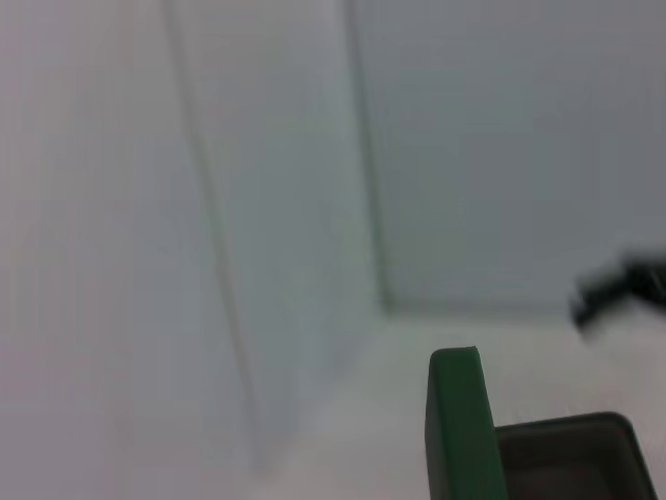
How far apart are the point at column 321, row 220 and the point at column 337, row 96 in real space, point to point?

It's about 134 millimeters.

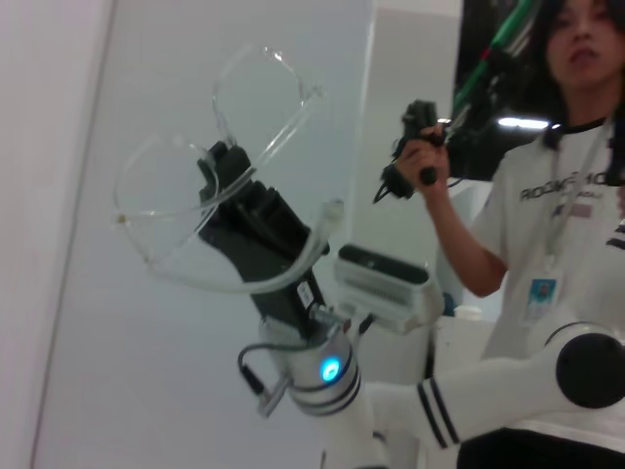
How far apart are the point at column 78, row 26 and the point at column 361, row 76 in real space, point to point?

It's about 393 millimeters.

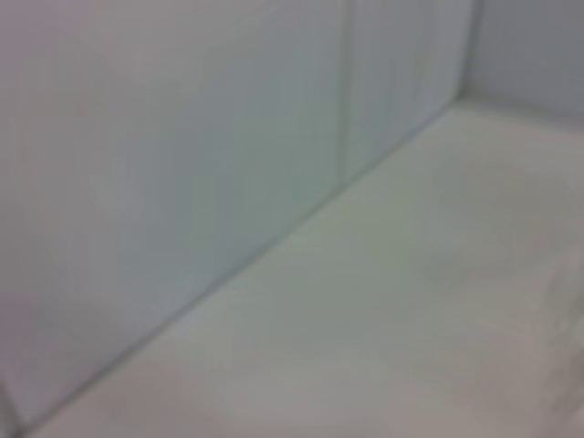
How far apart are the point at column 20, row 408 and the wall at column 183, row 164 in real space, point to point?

It's about 185 millimeters.

